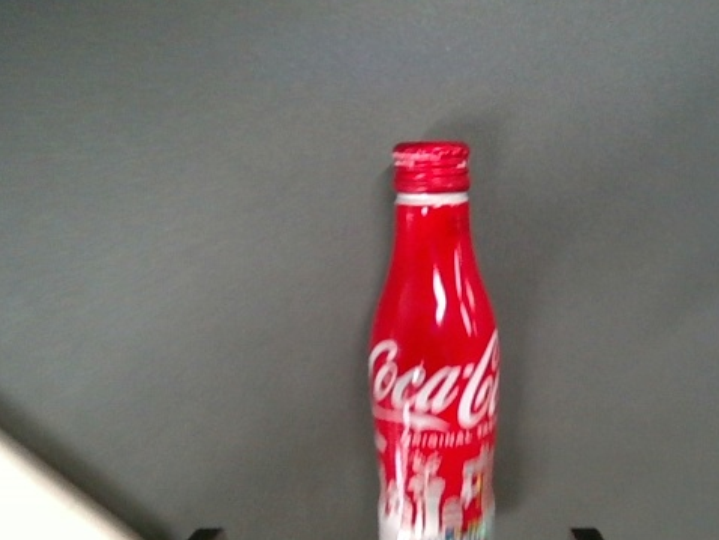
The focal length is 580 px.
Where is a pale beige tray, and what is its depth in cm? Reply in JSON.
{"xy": [15, 537], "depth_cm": 27.4}
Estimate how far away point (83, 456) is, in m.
0.27
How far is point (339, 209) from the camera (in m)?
0.25
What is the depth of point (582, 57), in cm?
23.8
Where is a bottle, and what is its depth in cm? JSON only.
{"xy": [435, 385], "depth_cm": 22.1}
